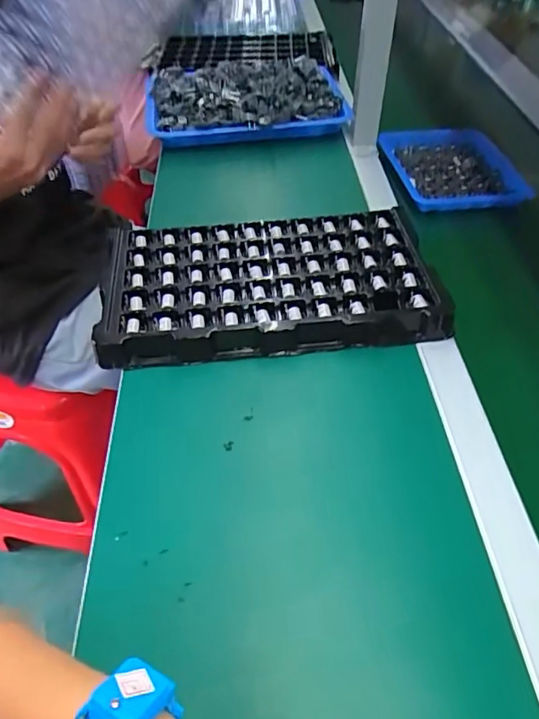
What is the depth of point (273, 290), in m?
0.588
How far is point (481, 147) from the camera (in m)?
0.805
